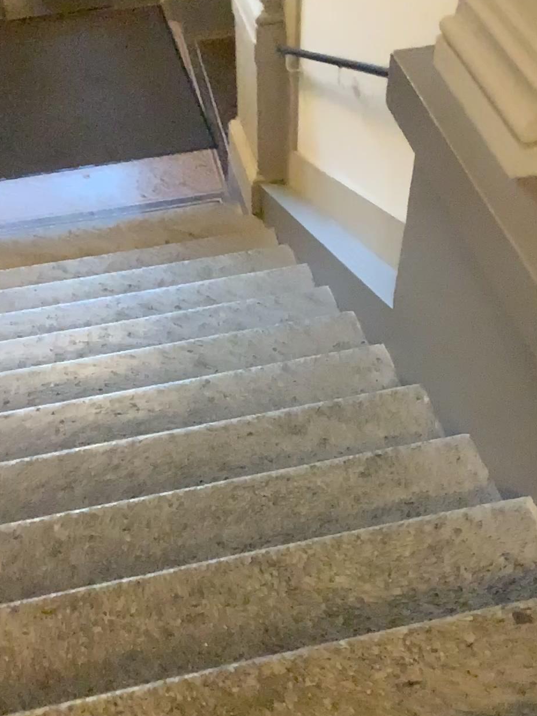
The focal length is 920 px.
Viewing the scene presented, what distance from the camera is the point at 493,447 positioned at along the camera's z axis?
7.89 feet

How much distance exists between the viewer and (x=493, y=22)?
7.07 ft

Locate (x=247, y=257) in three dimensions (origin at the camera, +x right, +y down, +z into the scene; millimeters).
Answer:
(-108, -506, 4606)

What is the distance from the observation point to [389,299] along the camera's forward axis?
3.17 metres

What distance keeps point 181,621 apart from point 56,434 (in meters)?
1.07

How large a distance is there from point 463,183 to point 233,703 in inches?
49.6

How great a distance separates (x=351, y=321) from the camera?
11.7ft

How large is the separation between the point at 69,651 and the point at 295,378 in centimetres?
139

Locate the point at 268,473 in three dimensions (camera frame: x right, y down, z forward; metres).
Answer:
(0.00, 0.33, 2.57)

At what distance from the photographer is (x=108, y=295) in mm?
4227

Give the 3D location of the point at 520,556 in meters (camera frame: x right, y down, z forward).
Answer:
(0.58, 0.46, 2.12)

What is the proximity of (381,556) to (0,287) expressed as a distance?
2.97m

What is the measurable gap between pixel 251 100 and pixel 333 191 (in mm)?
1155

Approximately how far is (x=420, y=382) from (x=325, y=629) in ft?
3.68

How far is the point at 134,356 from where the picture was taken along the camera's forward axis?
3.47 m

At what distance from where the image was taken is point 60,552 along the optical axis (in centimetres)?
231

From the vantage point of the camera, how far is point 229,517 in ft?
7.85

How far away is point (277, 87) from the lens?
4.58 metres
